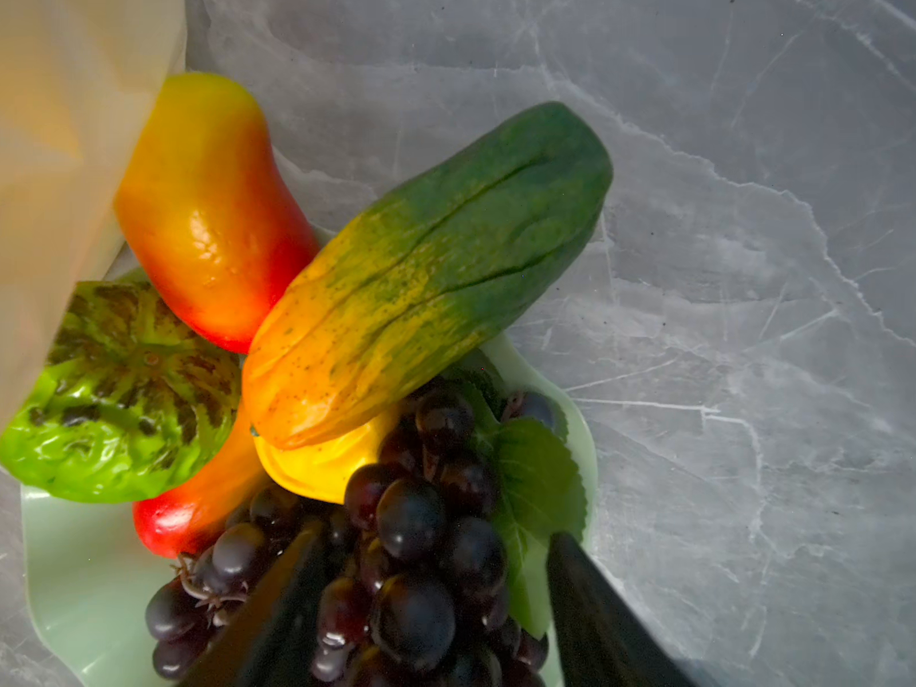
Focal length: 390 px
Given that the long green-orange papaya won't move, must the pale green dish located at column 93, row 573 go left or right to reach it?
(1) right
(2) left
1
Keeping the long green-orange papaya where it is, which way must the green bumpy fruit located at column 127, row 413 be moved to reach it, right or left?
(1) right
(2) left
1
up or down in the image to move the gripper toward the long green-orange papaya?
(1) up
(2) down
1
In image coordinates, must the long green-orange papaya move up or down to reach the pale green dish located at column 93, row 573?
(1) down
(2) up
1
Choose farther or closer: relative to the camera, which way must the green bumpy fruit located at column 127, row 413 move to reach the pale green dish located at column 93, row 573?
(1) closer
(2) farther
2
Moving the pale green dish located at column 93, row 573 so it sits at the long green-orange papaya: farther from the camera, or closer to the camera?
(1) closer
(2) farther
1
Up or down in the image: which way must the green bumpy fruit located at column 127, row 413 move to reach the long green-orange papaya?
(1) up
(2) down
1
